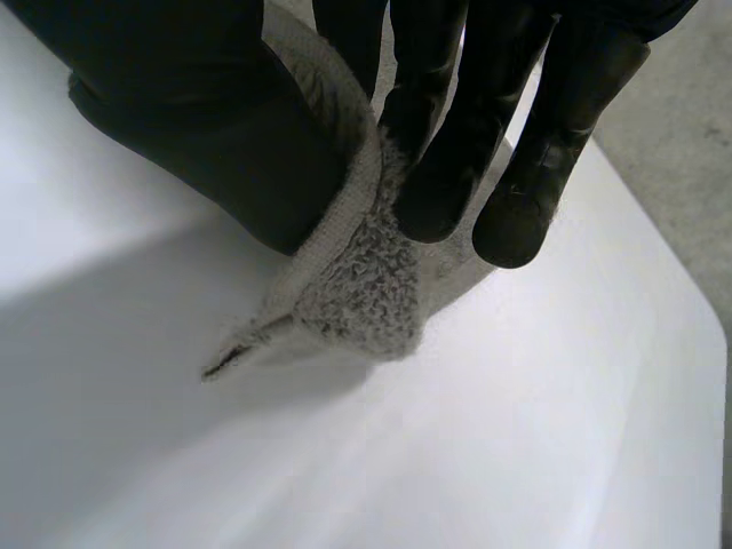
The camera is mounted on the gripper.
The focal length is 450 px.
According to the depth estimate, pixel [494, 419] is 256 mm from the camera.
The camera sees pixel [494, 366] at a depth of 275 mm.
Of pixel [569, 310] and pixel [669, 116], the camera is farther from pixel [669, 116].
